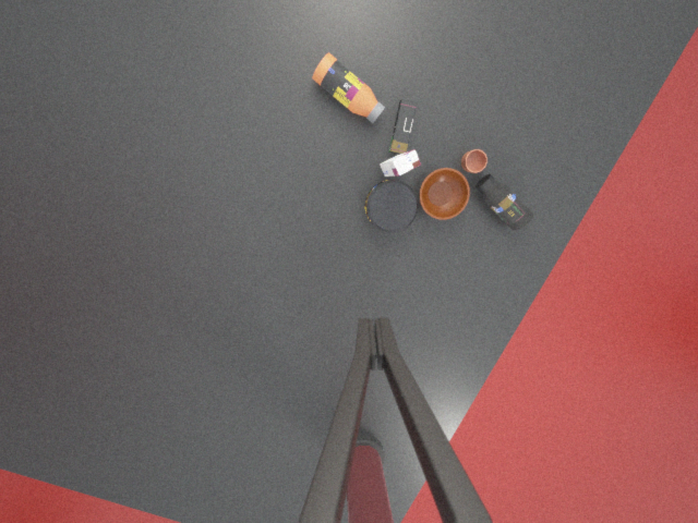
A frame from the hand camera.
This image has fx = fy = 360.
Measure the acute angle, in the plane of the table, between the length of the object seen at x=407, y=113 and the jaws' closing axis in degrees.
78

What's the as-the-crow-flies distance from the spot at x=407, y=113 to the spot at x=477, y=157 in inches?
6

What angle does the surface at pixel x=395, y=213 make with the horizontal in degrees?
0

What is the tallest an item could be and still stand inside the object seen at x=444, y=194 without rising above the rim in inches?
1

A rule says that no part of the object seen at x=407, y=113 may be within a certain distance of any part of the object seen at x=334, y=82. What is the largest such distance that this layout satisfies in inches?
1

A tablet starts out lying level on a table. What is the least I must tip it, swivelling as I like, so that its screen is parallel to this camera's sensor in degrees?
14

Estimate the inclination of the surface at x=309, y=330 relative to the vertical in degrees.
90

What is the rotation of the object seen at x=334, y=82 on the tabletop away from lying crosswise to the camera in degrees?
38

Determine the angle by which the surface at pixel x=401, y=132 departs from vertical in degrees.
89

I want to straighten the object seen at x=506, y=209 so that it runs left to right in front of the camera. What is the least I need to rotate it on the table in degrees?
42

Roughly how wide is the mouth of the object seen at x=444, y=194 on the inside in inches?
3

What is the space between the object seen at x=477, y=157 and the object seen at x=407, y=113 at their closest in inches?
4

